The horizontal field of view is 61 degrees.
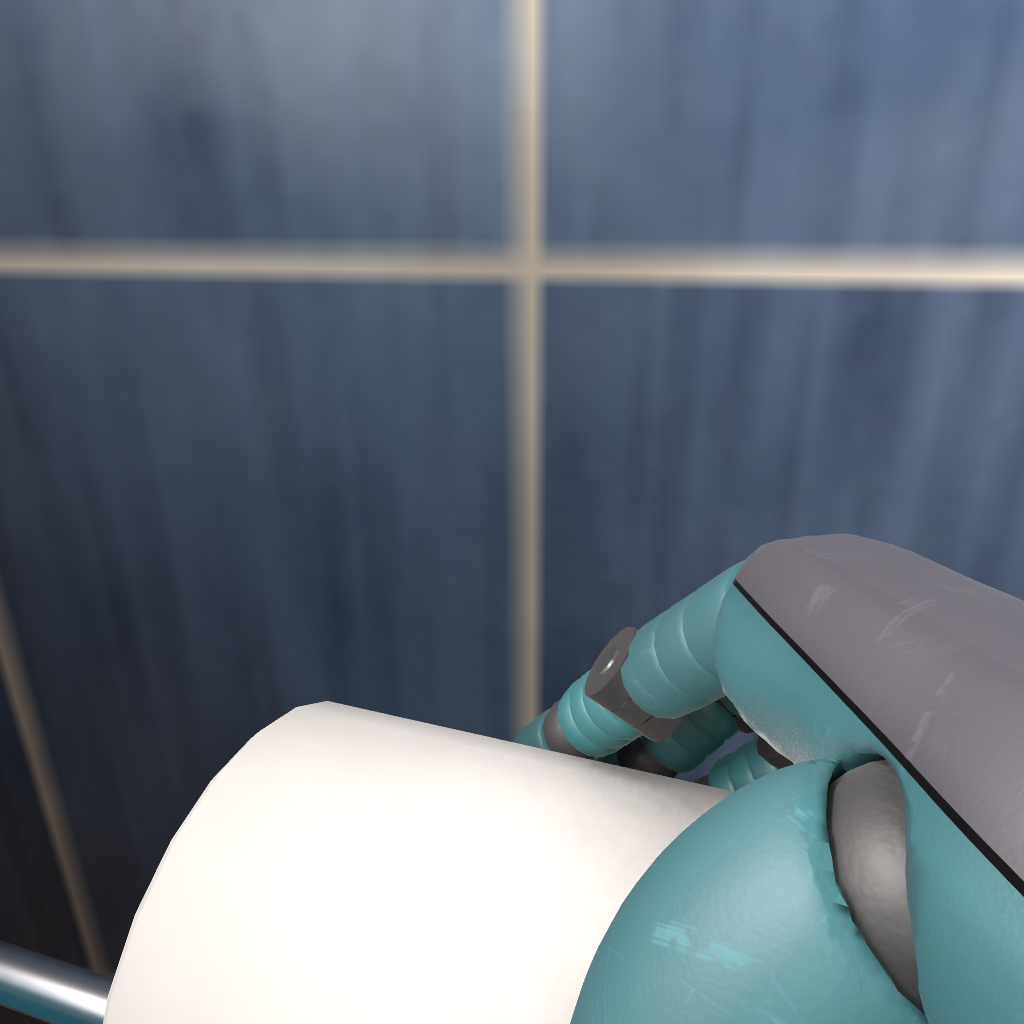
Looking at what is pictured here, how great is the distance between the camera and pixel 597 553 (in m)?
0.38

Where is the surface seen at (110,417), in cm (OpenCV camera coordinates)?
(-17.6, -4.1, 38.3)

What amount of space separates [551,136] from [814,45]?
9.2 centimetres

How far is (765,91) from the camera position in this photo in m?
0.30

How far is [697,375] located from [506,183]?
10.3 cm

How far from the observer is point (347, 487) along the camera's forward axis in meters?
0.38

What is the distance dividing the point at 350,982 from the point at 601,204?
27.4 cm

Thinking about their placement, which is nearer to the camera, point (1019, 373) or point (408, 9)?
point (408, 9)

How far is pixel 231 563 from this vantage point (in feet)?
1.33

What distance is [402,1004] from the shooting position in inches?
4.69

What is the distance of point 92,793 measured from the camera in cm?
47.9

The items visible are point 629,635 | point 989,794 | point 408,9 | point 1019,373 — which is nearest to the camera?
point 989,794

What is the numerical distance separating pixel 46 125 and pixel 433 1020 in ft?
1.15

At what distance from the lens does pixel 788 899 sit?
0.242ft

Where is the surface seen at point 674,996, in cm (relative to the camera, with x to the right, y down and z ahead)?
(1.4, 4.3, 7.7)

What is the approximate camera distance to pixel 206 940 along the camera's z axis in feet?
0.42

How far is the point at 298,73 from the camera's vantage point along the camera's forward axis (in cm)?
31.7

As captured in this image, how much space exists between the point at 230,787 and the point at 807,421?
27.0 cm

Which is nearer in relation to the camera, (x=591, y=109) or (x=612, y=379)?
(x=591, y=109)

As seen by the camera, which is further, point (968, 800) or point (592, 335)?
point (592, 335)

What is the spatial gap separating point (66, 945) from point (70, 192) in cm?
44.6

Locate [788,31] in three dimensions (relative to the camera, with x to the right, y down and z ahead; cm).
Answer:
(9.2, -16.0, 29.2)

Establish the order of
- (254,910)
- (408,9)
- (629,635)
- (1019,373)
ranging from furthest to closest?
(1019,373)
(408,9)
(629,635)
(254,910)
